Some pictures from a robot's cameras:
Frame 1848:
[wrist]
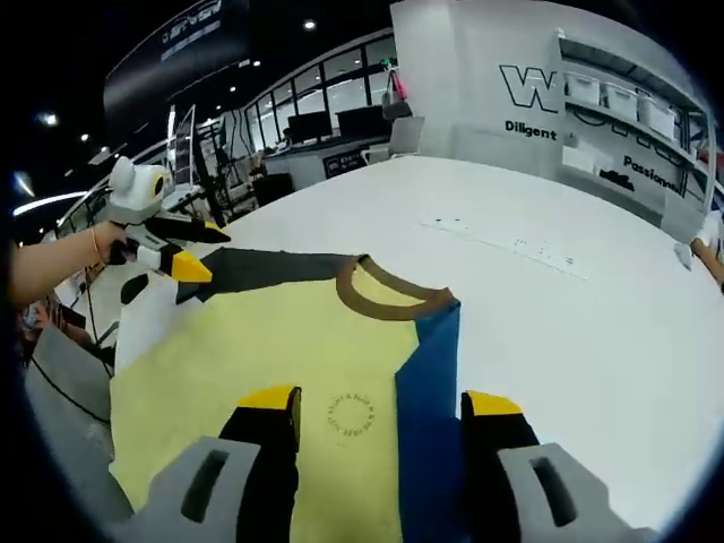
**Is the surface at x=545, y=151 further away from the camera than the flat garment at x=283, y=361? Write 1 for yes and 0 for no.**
1

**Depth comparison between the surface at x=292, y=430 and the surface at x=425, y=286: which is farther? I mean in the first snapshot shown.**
The surface at x=425, y=286 lies farther out.

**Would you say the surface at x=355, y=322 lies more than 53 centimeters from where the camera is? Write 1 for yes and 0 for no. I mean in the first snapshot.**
0

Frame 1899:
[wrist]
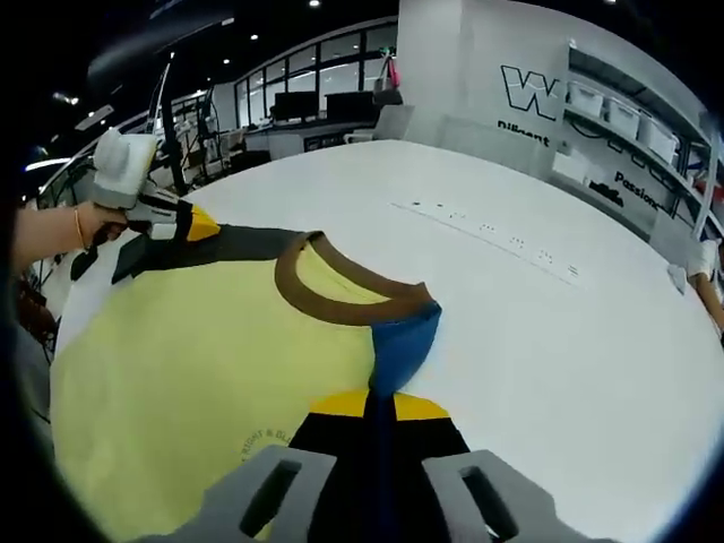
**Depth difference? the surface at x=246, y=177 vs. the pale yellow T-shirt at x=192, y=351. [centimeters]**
The gap is 32.6 centimeters.

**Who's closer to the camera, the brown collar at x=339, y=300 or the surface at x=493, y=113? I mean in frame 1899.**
The closer one is the brown collar at x=339, y=300.

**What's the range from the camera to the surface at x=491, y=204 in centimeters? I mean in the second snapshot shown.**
Roughly 34.5 centimeters.

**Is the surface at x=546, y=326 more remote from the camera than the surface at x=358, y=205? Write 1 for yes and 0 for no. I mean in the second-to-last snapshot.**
0

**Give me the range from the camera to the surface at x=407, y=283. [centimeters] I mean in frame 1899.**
Depth: 19.2 centimeters.

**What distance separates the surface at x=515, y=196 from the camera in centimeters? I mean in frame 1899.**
It's about 40.3 centimeters away.

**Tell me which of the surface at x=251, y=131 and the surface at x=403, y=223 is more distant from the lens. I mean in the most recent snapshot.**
The surface at x=251, y=131 is more distant.

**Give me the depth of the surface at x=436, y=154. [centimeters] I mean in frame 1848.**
227.3 centimeters.

